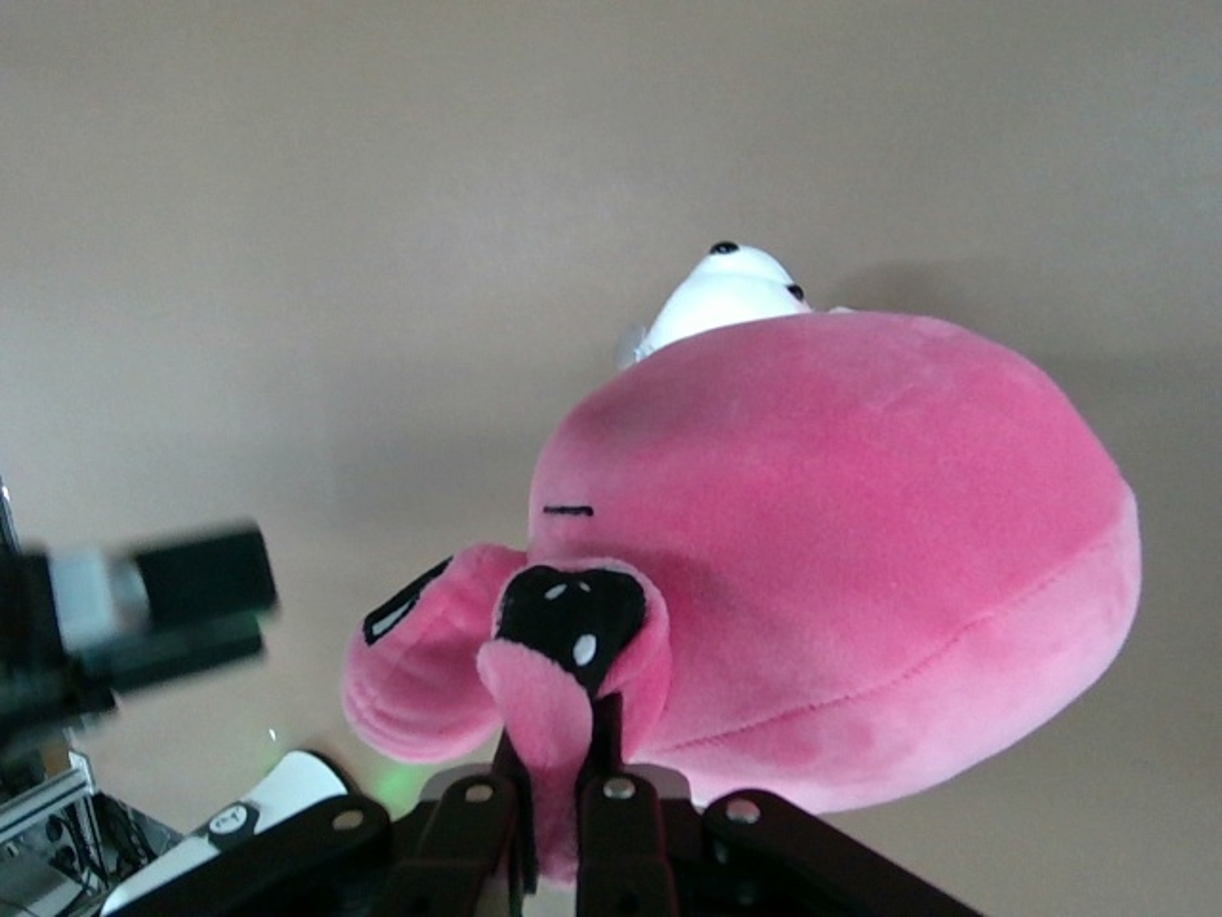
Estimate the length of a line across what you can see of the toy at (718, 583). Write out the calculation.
True span ≈ 18.3 cm
Edge pixels: (346, 678), (1123, 482)
Span in the image = √((1123 - 346)² + (678 - 482)²) = 801 px
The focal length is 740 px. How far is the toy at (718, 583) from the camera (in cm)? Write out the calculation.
Depth = focal length × true span / span in the image = 740 × 18.3 / 801 = 16.9 cm
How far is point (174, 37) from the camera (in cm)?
73.4
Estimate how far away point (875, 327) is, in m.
0.197
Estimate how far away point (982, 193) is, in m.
0.435
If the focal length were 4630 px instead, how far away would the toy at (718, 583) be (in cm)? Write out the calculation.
Depth = focal length × true span / span in the image = 4630 × 18.3 / 801 = 105.8 cm
